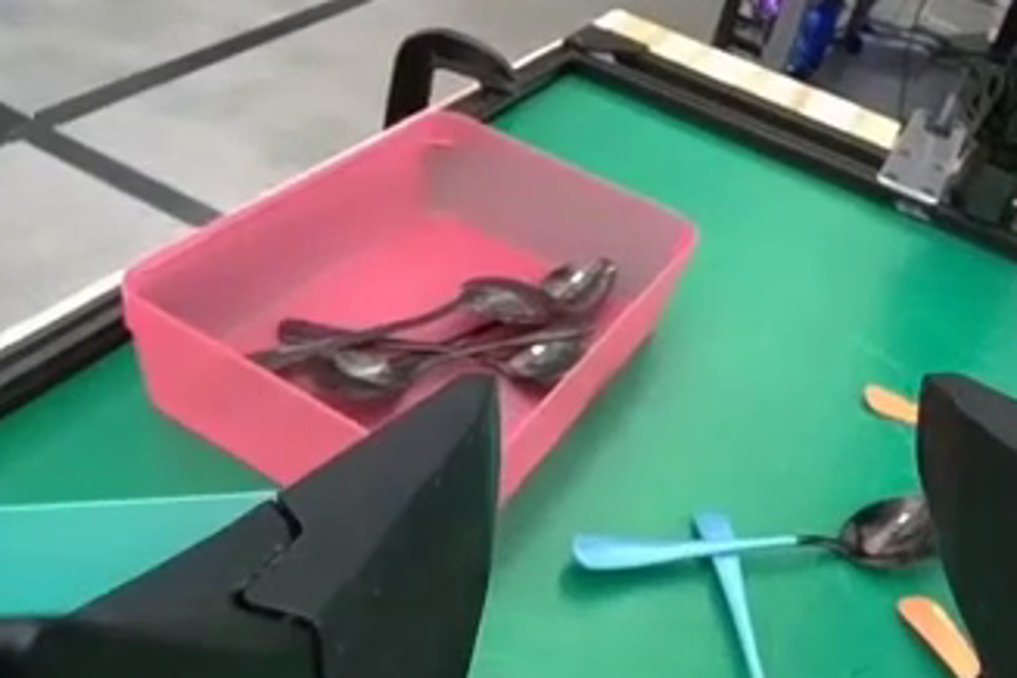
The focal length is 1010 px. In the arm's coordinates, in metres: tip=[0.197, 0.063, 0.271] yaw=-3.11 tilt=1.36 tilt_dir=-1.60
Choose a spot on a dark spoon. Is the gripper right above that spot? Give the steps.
Dark spoon: at (887, 539)
Where the gripper would land: below the image
Error right in the image ≈ 0.189 m
Error up in the image ≈ 0.246 m
Image right, in the arm's axes = (cos(yaw), sin(yaw)) = (cos(-3.11), sin(-3.11)) = (-1.000, -0.032)
Image up, in the arm's axes = (-sin(yaw), cos(yaw)) = (0.032, -1.000)
Move = error right × image right + error up × image up = 0.189 × (-1.000, -0.032) + 0.246 × (0.032, -1.000) = (-0.181, -0.252) m
New position = tip + move = (0.197, 0.063) + (-0.181, -0.252) = (0.016, -0.189) m
Length of the move = √((-0.181)² + (-0.252)²) = 0.310 m
Lined up (within 0.02 m)? 0.310 ≥ 0.02, so no
